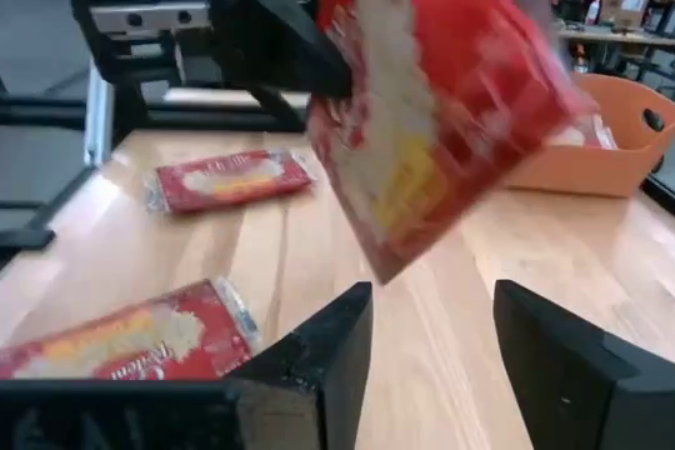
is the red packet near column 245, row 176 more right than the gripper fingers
nope
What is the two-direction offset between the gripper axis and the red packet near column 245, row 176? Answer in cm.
left by 18.0; down by 5.2
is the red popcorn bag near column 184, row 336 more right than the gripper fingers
nope
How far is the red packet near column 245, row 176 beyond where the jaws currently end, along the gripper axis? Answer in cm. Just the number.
35.4
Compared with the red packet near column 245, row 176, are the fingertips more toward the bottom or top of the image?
bottom
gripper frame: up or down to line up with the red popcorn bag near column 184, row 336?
down
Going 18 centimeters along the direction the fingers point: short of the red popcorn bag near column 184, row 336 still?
nope
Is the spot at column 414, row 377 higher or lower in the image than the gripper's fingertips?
lower
